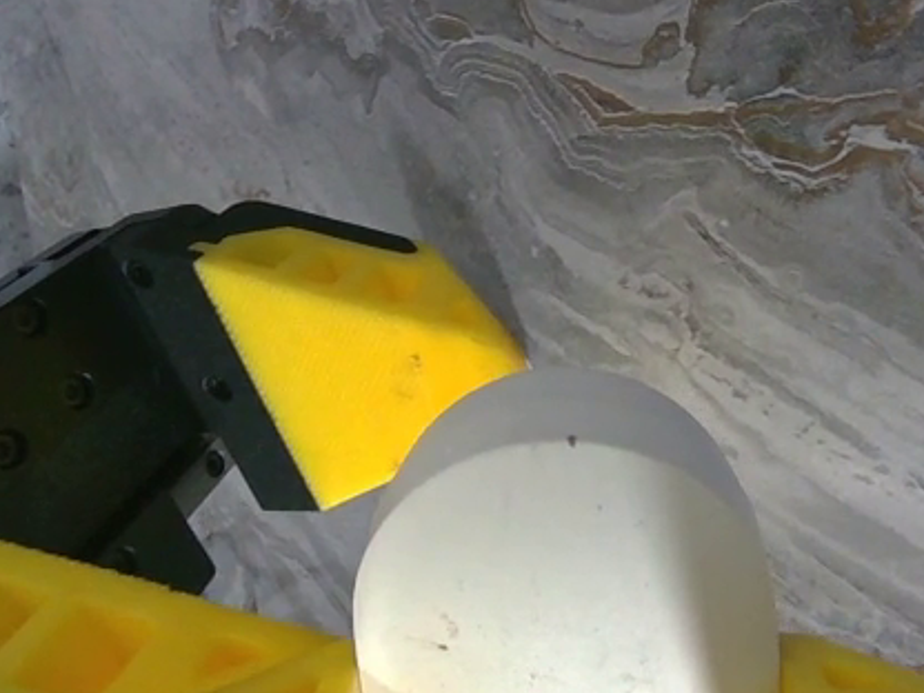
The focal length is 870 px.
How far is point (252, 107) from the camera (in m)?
0.285
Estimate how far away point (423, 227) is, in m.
0.229
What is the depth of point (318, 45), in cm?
24.7
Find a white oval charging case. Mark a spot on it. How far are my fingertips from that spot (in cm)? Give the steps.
Where the fingertips would meet: pixel (572, 684), depth ≈ 9.3 cm
White oval charging case: pixel (560, 645), depth ≈ 7.6 cm
Ahead = object depth − fingertip depth = 7.6 − 9.3 = -1.7 cm
Right of the fingertips ≈ -0.1 cm
Down from the fingertips ≈ -1.0 cm
Distance = √(ahead² + right² + down²) = √((-1.7)² + (-0.1)² + (-1.0)²) = 2.0 cm
